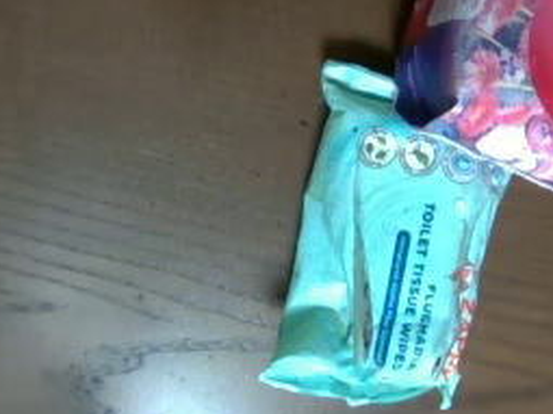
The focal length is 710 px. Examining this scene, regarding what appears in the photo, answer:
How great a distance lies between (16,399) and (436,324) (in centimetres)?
17.3

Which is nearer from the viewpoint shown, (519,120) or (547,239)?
(519,120)

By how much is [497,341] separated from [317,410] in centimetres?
8.2

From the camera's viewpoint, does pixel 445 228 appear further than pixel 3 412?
No

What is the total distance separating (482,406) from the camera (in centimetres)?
30.4

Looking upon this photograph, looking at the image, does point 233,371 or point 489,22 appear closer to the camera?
point 489,22

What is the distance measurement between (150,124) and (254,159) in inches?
1.64

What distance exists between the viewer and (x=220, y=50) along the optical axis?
0.867 ft

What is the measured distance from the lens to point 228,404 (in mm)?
294

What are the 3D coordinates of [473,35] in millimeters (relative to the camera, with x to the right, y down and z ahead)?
(56, -49, 207)

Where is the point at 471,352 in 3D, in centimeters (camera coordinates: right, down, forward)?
(8.2, 6.2, 29.9)

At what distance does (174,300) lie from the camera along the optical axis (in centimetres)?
28.2

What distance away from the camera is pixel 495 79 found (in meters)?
0.21

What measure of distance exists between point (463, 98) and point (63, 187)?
0.15m

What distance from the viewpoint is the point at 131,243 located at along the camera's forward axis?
0.28 meters

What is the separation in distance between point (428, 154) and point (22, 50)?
0.496 feet

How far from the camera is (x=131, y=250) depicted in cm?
27.6

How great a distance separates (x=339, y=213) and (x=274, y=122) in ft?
0.15

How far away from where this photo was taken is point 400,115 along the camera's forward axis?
247 millimetres

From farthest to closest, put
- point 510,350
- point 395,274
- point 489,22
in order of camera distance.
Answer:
point 510,350 → point 395,274 → point 489,22

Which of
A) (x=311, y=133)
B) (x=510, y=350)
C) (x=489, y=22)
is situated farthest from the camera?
(x=510, y=350)

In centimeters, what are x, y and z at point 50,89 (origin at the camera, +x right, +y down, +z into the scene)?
(-8.4, -4.3, 26.1)

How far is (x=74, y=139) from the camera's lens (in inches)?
10.46
